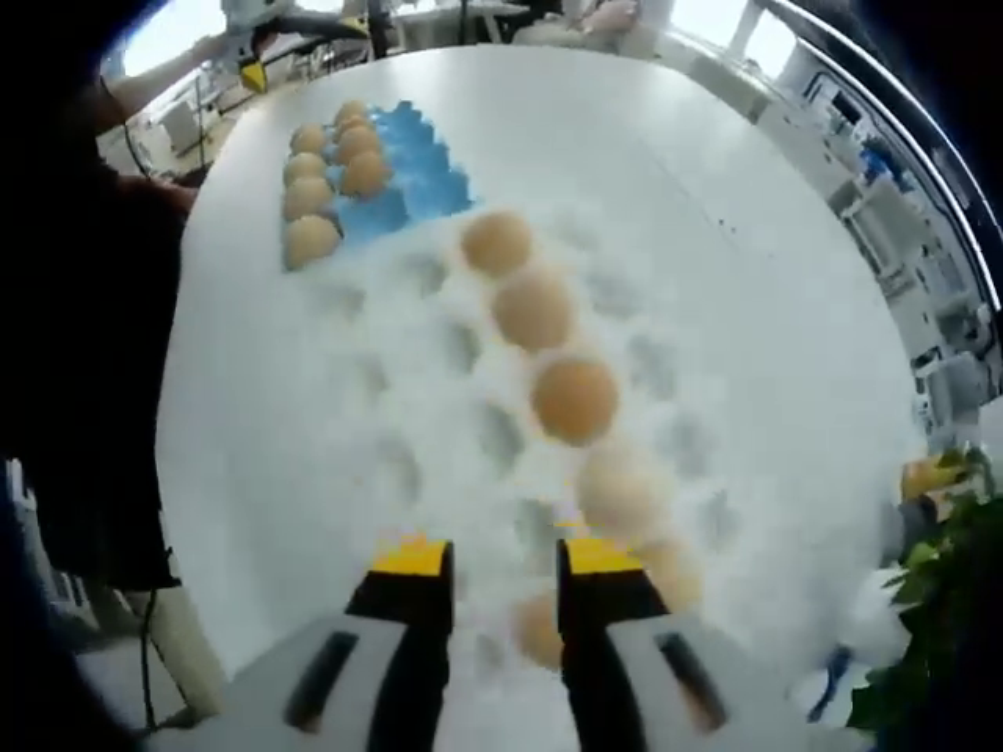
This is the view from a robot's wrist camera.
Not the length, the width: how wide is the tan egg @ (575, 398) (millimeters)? 39 millimeters
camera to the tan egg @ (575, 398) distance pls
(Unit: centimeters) 14.6 centimeters
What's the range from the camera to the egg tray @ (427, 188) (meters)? 0.207 meters
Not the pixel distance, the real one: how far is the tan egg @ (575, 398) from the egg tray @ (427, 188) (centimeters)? 18.5 centimeters
